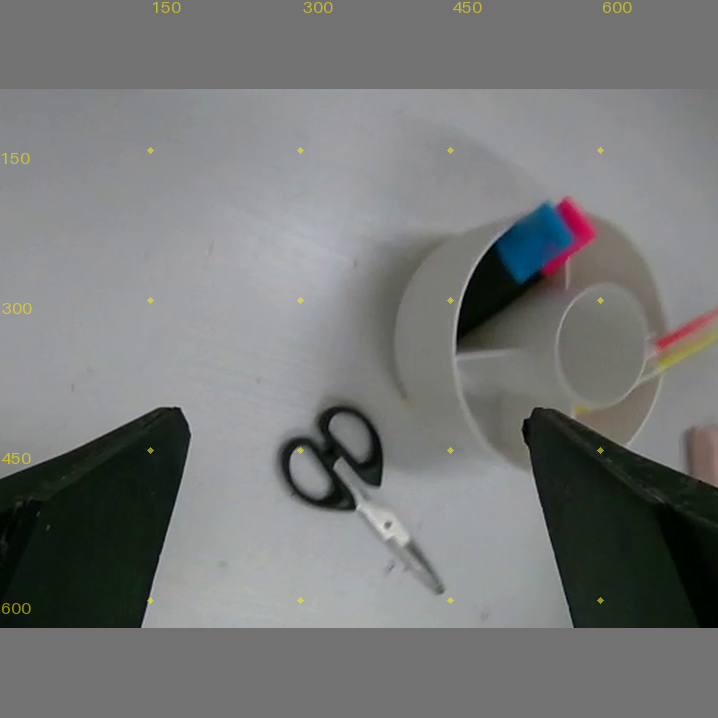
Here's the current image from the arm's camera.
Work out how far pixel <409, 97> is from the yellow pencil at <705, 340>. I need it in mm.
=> 233 mm
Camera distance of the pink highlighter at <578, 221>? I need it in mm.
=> 285 mm
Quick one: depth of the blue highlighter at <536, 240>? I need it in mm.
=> 277 mm
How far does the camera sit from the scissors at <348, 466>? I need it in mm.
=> 358 mm
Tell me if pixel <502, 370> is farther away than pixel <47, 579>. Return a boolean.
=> True
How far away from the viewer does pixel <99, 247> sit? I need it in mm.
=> 304 mm
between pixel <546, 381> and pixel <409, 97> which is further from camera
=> Pixel <409, 97>
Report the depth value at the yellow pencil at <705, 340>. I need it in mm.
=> 318 mm
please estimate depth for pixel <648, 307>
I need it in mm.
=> 331 mm
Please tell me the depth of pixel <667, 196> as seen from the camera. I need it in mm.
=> 451 mm
